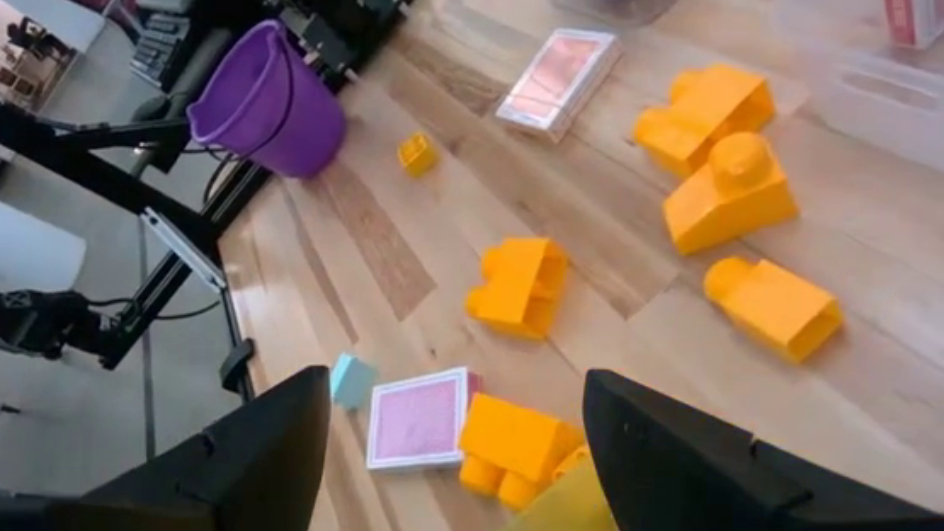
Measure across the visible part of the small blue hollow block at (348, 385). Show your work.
True size ≈ 3.9 cm
Opposite edges: (340, 403), (361, 361)
Size in pixels = √((361 - 340)² + (403 - 361)²) = 47 px
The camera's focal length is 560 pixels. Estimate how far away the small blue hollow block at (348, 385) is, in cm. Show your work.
Distance = focal length × true size / size in pixels = 560 × 3.9 / 47 = 46.5 cm
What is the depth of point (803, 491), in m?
0.061
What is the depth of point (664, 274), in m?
0.344
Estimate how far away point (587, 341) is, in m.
0.360
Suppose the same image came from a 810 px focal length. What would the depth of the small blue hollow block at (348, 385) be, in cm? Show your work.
Distance = focal length × true size / size in pixels = 810 × 3.9 / 47 = 67.2 cm
